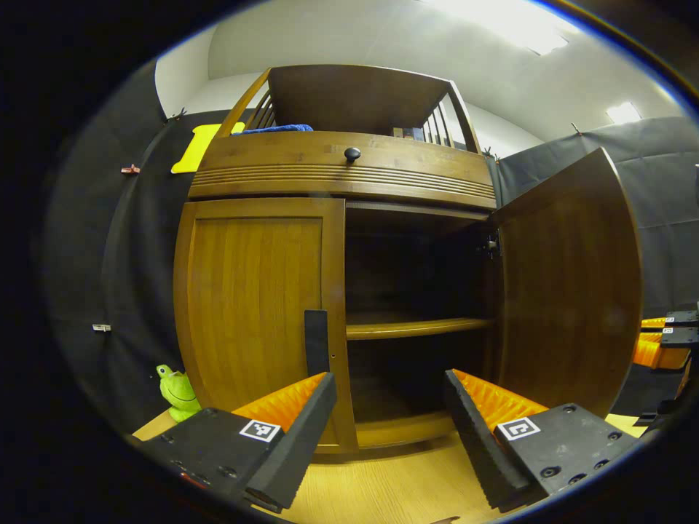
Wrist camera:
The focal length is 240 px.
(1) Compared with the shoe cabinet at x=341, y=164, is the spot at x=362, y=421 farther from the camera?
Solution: Yep.
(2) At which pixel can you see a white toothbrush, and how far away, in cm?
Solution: I can't find the white toothbrush in this picture.
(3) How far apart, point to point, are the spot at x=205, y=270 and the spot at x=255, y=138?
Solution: 27.6 centimetres.
